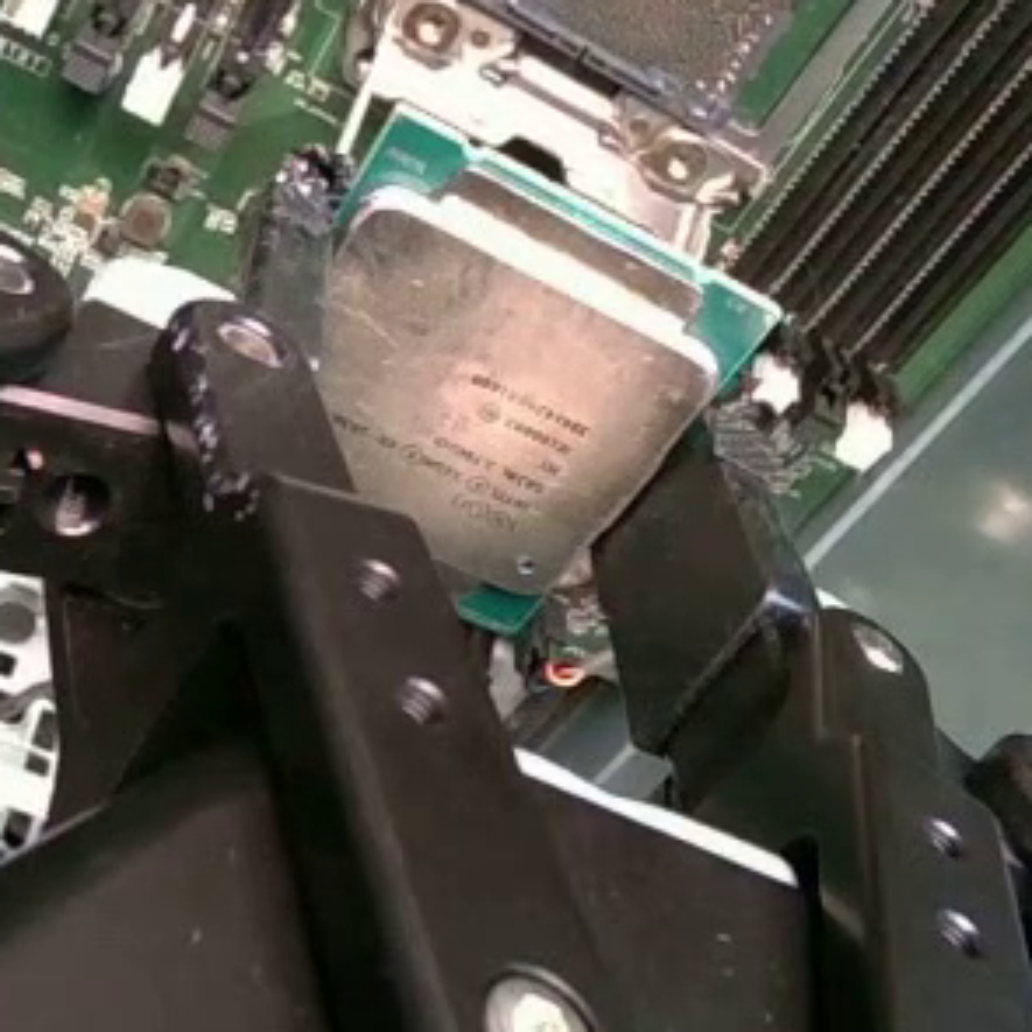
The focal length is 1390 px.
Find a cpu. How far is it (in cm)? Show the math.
Location: (516, 390)
Opposite edges: (328, 278), (661, 464)
Span in pixels = √((661 − 328)² + (464 − 278)²) = 381 px
True span ≈ 4.1 cm
Distance from the camera = focal length × true span / span in pixels = 1390 × 4.1 / 381 = 15.0 cm
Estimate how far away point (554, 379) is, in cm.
14.5
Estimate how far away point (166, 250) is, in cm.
24.5
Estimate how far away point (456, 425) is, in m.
0.15
